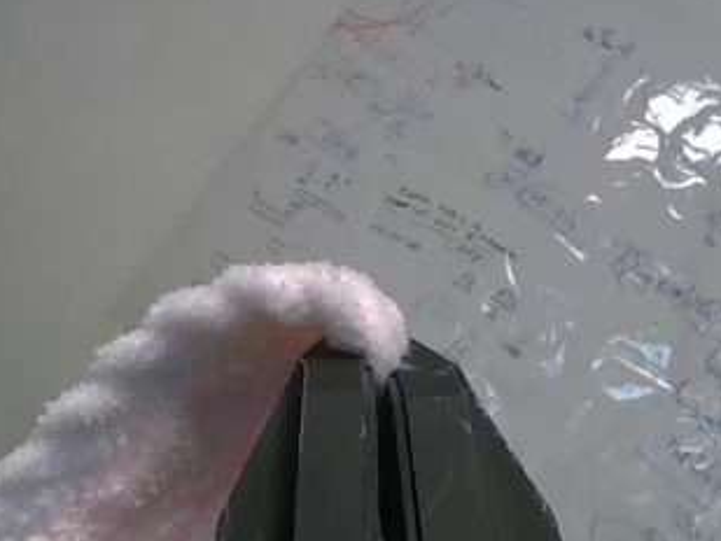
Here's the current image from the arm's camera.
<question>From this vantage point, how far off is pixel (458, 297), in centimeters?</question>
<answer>124.9 centimeters</answer>
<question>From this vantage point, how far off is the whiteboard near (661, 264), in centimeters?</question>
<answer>119.1 centimeters</answer>
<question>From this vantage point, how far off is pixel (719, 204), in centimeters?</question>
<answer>119.4 centimeters</answer>
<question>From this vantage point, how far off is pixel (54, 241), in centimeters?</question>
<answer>149.9 centimeters</answer>
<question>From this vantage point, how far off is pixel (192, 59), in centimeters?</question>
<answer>147.7 centimeters</answer>
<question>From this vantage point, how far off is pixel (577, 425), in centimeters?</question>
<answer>117.0 centimeters</answer>
